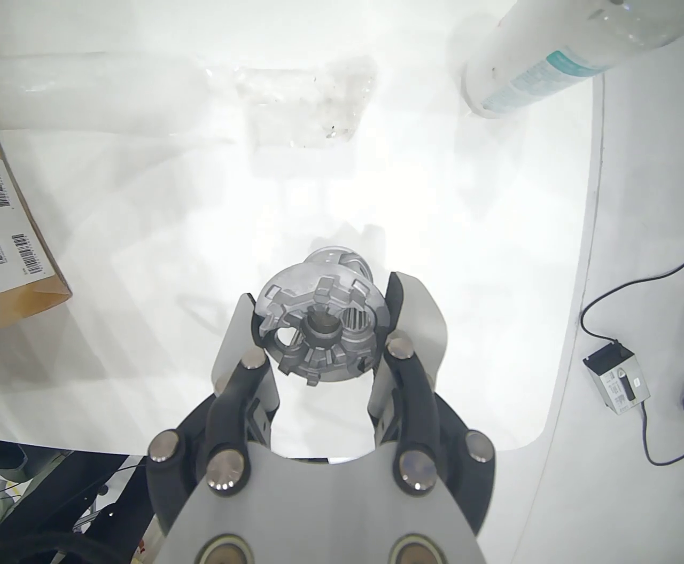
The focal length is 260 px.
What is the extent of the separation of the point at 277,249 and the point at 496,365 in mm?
195

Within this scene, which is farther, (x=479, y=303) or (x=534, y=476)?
(x=534, y=476)

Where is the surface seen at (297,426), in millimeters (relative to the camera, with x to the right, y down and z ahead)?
(-36, 136, 250)

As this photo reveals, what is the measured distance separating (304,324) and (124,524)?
107.6 centimetres

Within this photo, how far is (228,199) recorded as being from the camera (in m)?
0.18

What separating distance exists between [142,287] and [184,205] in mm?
85

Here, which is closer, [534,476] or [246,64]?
[246,64]

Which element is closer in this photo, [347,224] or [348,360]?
[348,360]

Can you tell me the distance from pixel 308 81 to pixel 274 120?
0.03 meters

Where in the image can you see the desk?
[374, 187]

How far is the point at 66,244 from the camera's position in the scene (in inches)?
8.01

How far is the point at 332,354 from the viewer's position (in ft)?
0.35

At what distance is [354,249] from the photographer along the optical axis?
0.18 meters

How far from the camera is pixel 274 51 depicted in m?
0.14

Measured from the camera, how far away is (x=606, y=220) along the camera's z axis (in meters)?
0.68

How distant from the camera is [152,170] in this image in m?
0.17

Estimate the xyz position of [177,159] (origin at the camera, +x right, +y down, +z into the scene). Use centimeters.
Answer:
(-10.8, -8.6, 16.9)

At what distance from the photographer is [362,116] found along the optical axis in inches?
5.90
